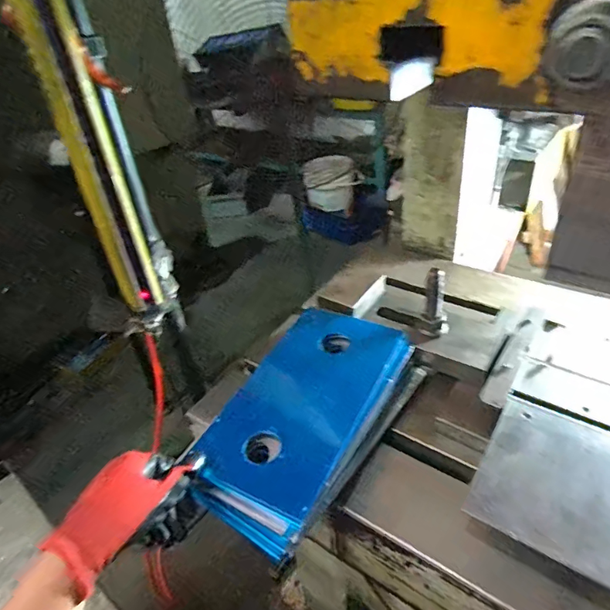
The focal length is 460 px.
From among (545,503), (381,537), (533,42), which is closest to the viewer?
(533,42)

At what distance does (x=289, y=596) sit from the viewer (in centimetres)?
113.2

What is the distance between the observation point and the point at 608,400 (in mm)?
511

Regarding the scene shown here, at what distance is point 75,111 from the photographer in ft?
1.39

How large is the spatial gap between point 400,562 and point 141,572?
826mm

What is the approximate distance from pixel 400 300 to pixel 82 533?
0.49 meters

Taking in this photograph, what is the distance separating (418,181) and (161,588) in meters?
1.06

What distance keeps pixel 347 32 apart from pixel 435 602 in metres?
0.52

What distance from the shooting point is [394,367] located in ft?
1.88

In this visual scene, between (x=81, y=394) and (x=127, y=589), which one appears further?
(x=127, y=589)

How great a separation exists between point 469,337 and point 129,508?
0.45m

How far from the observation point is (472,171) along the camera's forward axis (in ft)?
2.63

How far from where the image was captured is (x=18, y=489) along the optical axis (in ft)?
2.59

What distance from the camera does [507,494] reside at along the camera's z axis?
434mm

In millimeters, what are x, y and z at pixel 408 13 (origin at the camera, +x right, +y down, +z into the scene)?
(60, -168, 257)

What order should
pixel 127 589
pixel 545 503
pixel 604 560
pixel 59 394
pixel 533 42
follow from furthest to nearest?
pixel 127 589, pixel 59 394, pixel 545 503, pixel 604 560, pixel 533 42

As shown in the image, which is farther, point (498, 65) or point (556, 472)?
point (556, 472)

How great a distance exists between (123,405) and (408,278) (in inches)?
25.31

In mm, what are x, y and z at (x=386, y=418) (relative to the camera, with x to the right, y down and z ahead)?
(98, 135, 559)

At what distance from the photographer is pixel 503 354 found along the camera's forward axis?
1.884 ft

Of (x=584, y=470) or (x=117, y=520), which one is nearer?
(x=117, y=520)

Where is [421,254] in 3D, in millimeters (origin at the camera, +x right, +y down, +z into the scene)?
(236, -103, 923)

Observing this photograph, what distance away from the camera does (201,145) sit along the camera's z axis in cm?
84.3
